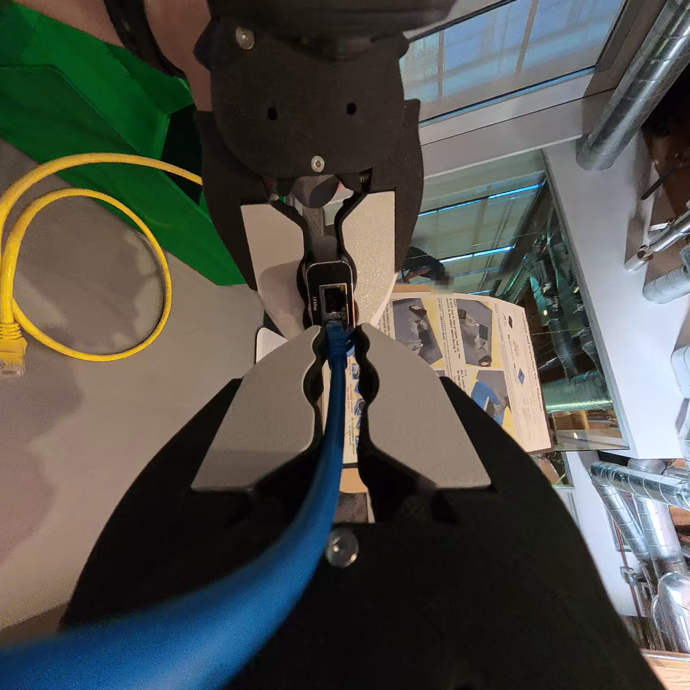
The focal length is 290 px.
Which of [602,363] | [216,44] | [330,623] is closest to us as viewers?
[330,623]

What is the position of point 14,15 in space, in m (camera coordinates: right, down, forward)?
(-0.243, -0.242, 0.213)

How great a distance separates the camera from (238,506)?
2.41 inches

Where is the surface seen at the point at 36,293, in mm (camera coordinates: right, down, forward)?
(-251, -42, 235)

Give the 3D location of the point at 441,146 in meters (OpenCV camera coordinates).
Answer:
(1.025, -2.109, 3.075)

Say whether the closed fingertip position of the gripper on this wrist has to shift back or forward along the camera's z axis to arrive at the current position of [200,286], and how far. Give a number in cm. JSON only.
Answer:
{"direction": "forward", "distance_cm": 26.7}

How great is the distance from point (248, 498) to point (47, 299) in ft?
0.980

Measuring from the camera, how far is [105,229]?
29.4cm

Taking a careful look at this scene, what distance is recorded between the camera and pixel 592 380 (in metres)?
3.341

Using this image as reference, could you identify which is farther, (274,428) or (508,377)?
(508,377)

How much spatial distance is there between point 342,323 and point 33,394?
260mm

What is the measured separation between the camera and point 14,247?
204mm

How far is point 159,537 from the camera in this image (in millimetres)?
55

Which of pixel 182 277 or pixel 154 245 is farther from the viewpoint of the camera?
pixel 182 277

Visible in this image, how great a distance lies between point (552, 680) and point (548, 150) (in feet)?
13.102

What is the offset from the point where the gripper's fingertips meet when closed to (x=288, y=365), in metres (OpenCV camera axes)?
(-0.018, 0.014, -0.044)

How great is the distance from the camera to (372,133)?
116mm

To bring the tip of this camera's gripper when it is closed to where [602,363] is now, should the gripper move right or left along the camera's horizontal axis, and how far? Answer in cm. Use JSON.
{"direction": "right", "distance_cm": 214.3}

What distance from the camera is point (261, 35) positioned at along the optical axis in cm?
9.6

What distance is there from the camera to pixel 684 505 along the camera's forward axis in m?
1.985

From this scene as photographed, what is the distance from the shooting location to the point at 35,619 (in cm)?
21.3

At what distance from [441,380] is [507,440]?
27mm

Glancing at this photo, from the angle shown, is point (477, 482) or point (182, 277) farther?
point (182, 277)

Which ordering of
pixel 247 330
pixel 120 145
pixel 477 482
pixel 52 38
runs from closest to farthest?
pixel 477 482 < pixel 120 145 < pixel 52 38 < pixel 247 330

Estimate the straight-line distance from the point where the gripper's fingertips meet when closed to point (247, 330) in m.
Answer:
0.404

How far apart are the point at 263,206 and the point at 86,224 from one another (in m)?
0.267

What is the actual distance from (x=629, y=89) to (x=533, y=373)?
2.992 meters
